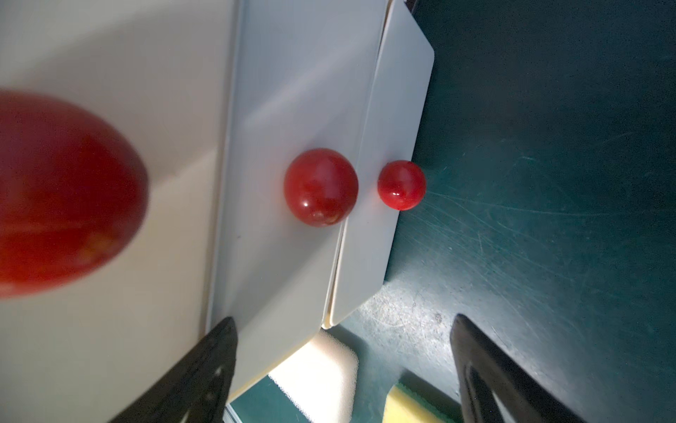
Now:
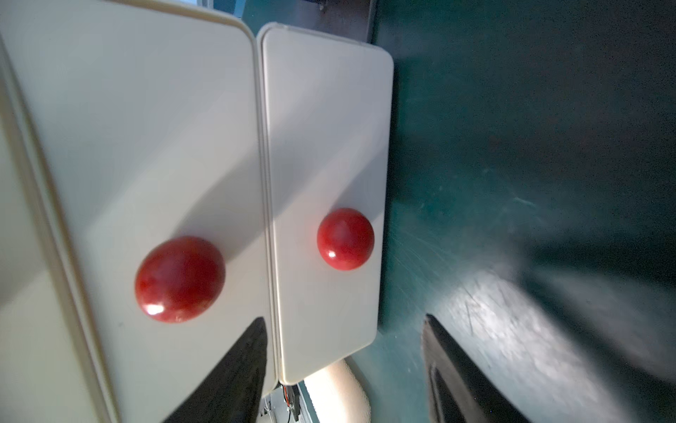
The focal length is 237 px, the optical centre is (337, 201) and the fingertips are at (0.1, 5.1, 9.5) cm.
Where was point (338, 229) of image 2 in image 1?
[402, 174]
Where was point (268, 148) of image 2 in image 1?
[370, 93]
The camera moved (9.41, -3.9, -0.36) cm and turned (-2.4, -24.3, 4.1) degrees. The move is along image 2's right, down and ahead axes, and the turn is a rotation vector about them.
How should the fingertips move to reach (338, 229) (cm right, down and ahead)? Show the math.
In image 1: (402, 174)
Lens distortion: small
Without the rotation = (402, 174) rotated by (2.4, 24.3, -4.1) degrees = (531, 146)
Shift in x = 531 - 338 = 193 px
Pixels from centre = 531 - 337 = 194 px
Depth = (focal length * move right - pixels from centre * move ahead) / shift = (237 * 9.41 - 194 * (-0.36)) / 193 = (2230.17 - (-69.84)) / 193 = 2300.01 / 193 = 11.9 cm
Right of the camera = (x - centre x) * depth / focal length = (338 - 337) * 11.9 / 237 = 0.1 cm
Down from the camera = (y - centre y) * depth / focal length = (229 - 201) * 11.9 / 237 = 1.4 cm
Offset = (right, down, depth) - fingertips = (0.1, 1.4, 11.9) - (0.1, 5.1, 9.5) = (0.0, -3.7, 2.4) cm
Would closing now pinch that exact spot? no
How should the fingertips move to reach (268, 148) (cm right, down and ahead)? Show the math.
In image 1: (370, 93)
Lens distortion: small
Without the rotation = (370, 93) rotated by (2.4, 24.3, -4.1) degrees = (478, 55)
Shift in x = 478 - 268 = 210 px
Pixels from centre = 478 - 337 = 141 px
Depth = (focal length * move right - pixels from centre * move ahead) / shift = (237 * 9.41 - 141 * (-0.36)) / 210 = (2230.17 - (-50.76)) / 210 = 2280.93 / 210 = 10.9 cm
Right of the camera = (x - centre x) * depth / focal length = (268 - 337) * 10.9 / 237 = -3.2 cm
Down from the camera = (y - centre y) * depth / focal length = (148 - 201) * 10.9 / 237 = -2.4 cm
Offset = (right, down, depth) - fingertips = (-3.2, -2.4, 10.9) - (0.1, 5.1, 9.5) = (-3.3, -7.5, 1.4) cm
Would closing now pinch that exact spot? no
